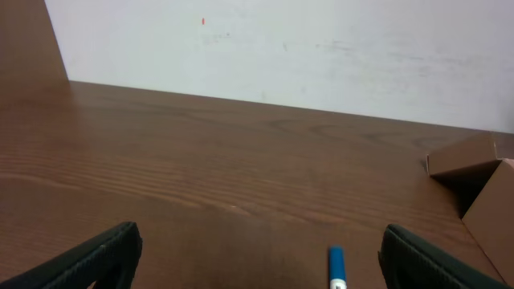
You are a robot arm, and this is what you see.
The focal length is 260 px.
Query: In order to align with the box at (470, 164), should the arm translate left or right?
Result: Right
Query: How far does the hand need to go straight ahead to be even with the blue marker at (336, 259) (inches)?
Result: 4.7 in
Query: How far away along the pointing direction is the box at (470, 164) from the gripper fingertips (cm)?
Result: 22.2 cm
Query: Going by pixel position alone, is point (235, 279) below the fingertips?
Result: Yes
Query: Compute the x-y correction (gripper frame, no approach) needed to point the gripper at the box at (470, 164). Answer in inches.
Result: Right: 10.9 in; down: 3.9 in
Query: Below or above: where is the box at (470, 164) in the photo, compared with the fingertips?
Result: Above
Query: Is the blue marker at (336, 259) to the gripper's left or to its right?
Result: Right
